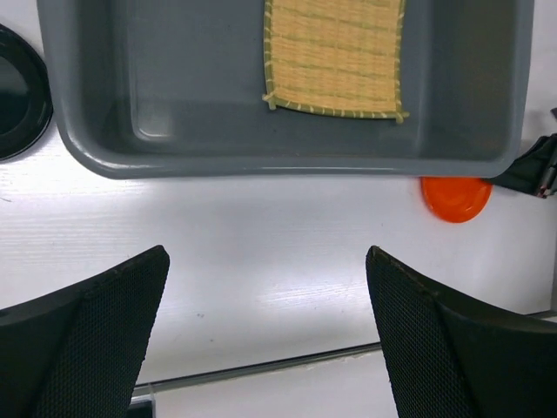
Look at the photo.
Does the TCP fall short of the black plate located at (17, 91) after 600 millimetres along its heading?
no
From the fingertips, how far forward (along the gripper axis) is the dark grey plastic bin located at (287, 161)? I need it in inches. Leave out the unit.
6.5
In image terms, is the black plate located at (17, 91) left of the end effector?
yes
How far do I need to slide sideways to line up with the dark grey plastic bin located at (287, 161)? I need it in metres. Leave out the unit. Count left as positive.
-0.013
